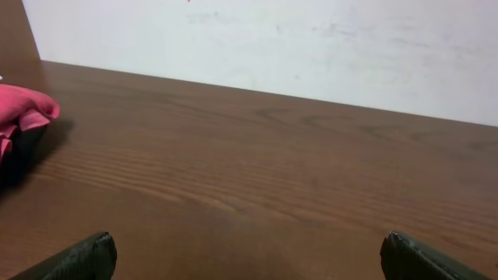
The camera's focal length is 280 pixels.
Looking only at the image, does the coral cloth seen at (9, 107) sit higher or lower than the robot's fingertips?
higher
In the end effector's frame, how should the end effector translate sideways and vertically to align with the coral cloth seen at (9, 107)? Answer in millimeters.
270 millimeters left and 26 millimeters down
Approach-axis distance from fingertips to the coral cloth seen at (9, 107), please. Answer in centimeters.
22.9 centimeters
